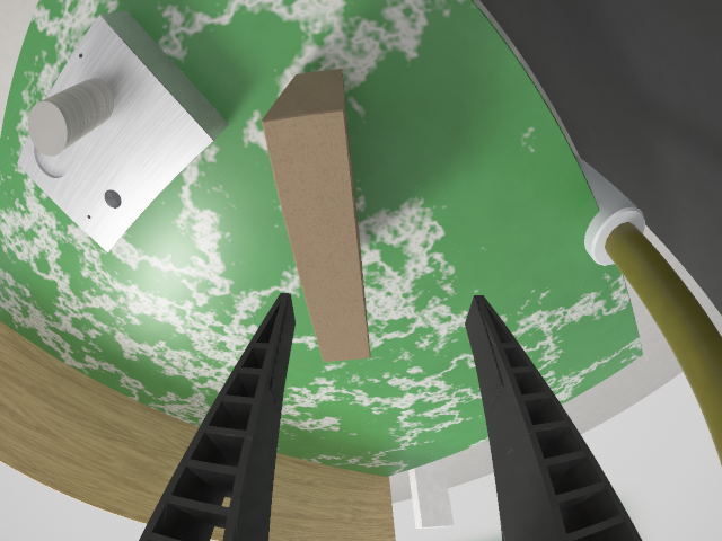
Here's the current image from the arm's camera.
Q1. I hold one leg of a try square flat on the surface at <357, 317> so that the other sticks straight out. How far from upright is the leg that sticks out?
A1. 0°.

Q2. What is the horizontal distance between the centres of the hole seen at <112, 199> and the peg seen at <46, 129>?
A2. 9.0cm.

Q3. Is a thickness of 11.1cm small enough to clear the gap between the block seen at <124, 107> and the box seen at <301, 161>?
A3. No.

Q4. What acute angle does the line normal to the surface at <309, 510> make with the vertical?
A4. 90°.

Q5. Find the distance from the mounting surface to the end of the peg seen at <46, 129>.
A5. 6.0cm.

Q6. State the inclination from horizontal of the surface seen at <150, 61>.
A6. 89°.

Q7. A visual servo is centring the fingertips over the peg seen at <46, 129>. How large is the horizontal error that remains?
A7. 22.0cm.

